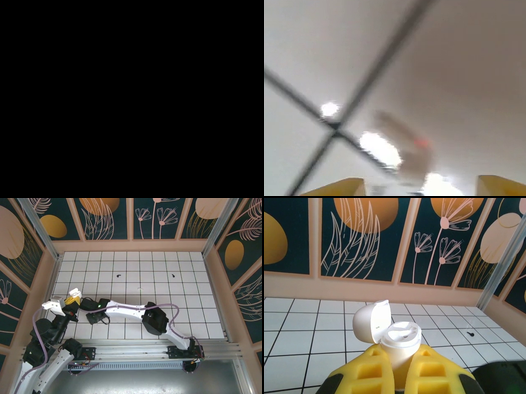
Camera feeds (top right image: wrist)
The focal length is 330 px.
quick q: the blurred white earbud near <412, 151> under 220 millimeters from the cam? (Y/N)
Y
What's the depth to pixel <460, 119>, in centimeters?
13.3 centimeters
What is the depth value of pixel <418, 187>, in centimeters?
14.2 centimeters
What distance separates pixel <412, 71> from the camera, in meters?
0.134 meters
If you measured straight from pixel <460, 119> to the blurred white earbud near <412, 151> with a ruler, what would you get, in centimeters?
2.4 centimeters
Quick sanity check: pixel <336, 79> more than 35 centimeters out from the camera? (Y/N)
N
